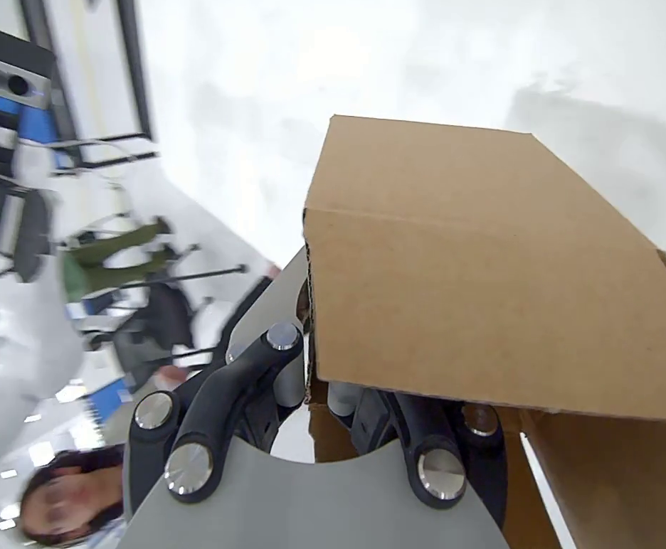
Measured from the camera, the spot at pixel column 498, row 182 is 9.0 centimetres away.
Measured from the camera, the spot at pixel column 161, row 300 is 168.6 centimetres away.
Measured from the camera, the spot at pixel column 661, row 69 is 14.8 centimetres away.
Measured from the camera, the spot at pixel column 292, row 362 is 8.8 centimetres away.
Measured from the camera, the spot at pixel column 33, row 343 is 43.4 centimetres away.
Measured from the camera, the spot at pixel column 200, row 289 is 238.6 centimetres away.
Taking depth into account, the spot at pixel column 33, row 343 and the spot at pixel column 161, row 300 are 134.0 centimetres apart.
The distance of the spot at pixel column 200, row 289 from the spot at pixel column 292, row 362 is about 248.5 centimetres.
